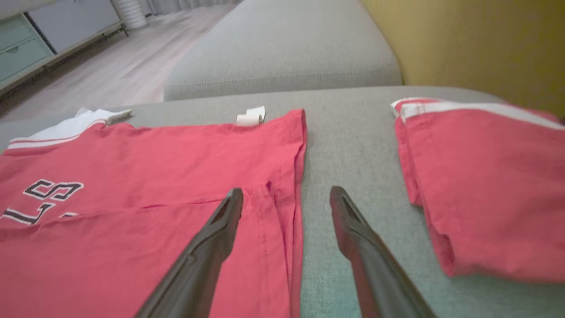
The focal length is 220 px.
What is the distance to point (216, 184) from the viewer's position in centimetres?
19.8

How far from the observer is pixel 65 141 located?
11.05 inches

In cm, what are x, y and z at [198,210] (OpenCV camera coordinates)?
(-6.9, 2.8, 17.8)

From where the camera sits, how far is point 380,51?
1.501 feet

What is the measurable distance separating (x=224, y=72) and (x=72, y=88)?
71.81 inches

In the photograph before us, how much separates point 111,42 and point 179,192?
3.131 metres

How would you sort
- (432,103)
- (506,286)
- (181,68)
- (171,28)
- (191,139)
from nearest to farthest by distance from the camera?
(506,286)
(432,103)
(191,139)
(181,68)
(171,28)

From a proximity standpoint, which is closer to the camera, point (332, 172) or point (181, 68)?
point (332, 172)

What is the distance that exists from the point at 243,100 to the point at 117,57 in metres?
2.305

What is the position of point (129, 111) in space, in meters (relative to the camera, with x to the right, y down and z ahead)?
(-0.233, -0.099, 0.327)

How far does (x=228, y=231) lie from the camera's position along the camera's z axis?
0.088 metres

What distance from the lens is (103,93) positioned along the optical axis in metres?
1.368

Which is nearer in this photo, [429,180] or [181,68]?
[429,180]

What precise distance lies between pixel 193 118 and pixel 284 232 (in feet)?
0.708

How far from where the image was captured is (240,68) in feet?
1.532

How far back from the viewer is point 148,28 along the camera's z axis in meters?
2.491

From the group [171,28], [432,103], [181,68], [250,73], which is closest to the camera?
[432,103]

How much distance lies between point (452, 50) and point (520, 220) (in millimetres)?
357

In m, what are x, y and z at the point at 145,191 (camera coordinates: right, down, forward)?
(-0.128, 0.014, 0.201)

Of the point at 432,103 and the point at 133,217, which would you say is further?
the point at 432,103

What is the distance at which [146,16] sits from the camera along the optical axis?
9.859 feet

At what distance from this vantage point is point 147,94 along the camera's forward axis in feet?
4.148

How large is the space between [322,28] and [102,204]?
58.2 cm
